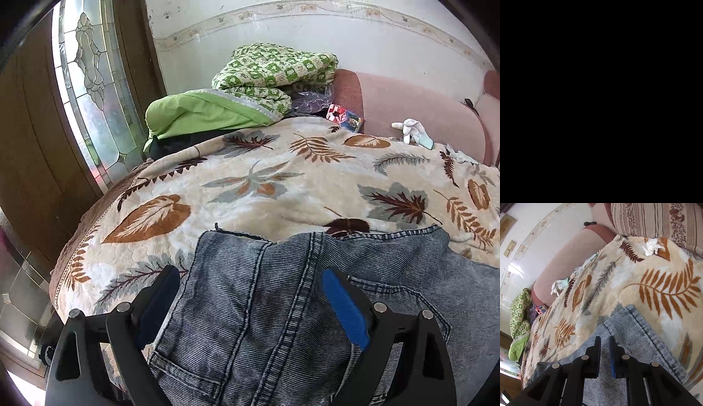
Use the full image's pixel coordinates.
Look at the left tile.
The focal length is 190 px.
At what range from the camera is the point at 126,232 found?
270mm

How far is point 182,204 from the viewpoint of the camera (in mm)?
300

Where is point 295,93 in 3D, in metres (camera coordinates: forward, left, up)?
(0.564, -0.161, 0.425)

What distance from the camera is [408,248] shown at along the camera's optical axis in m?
0.13

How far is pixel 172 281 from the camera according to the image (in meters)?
0.10

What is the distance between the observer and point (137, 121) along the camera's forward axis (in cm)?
76.1

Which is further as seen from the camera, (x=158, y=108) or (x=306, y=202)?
(x=158, y=108)

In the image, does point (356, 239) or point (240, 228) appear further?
point (240, 228)

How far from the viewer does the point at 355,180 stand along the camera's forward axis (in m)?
0.29

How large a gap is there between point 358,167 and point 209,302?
351 mm

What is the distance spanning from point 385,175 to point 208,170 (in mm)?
363

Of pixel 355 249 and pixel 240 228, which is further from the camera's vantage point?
pixel 240 228

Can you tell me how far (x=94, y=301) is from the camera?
177 mm

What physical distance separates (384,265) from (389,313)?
0.316 ft

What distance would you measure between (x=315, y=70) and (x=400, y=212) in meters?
0.52

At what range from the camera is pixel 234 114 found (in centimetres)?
46.0

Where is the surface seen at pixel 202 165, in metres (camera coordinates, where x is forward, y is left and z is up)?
(0.415, 0.106, 0.112)
